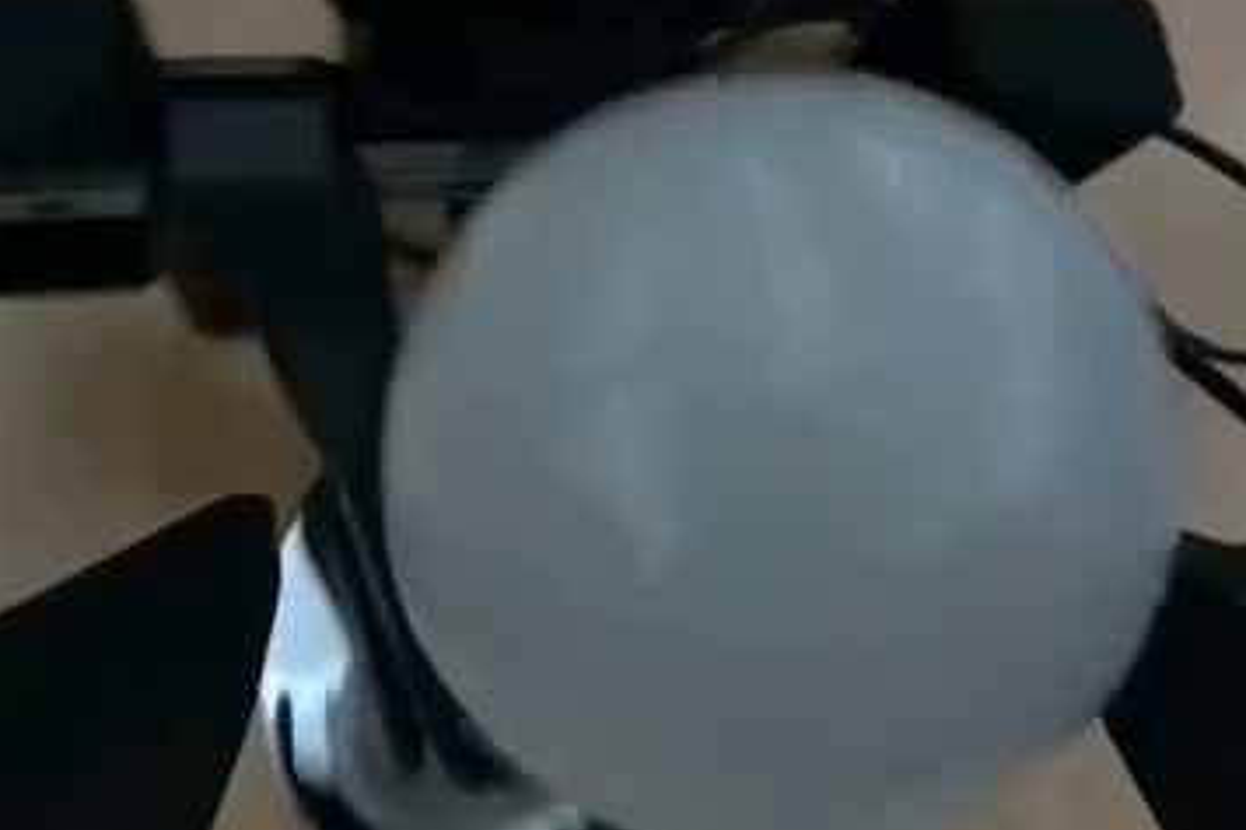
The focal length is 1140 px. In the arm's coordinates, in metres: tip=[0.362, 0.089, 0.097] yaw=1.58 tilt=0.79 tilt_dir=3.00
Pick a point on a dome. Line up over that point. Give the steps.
Dome: pixel (778, 460)
Where the gripper would land: (665, 537)
Error right in the picture ~ -0.001 m
Error up in the picture ~ -0.003 m
Picture right, in the arm's axes = (cos(yaw), sin(yaw)) = (cos(1.58), sin(1.58)) = (-0.009, 1.000)
Picture up, in the arm's axes = (-sin(yaw), cos(yaw)) = (-1.000, -0.009)
Move = error right * picture right + error up * picture up = -0.001 * (-0.009, 1.000) + (-0.003) * (-1.000, -0.009) = (0.003, -0.001) m
New position = tip + move = (0.362, 0.089) + (0.003, -0.001) = (0.365, 0.088) m
Distance to move = sqrt(0.003**2 + (-0.001)**2) = 0.003 m
Lined up before the move (within 0.02 m)? 0.003 < 0.02, so yes
